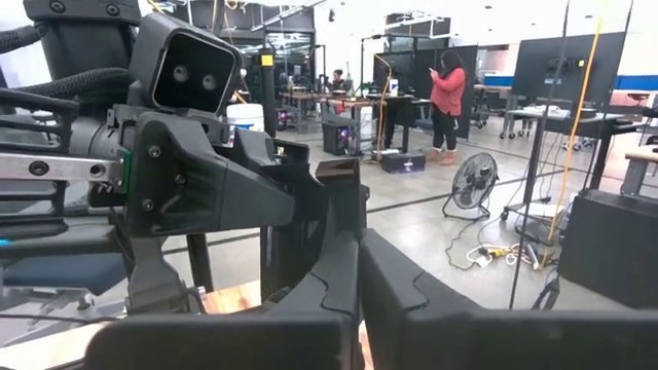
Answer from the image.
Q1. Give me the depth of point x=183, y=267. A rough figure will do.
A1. 2.3 m.

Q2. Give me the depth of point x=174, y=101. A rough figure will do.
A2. 0.2 m.

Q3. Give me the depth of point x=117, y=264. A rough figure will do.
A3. 1.3 m.

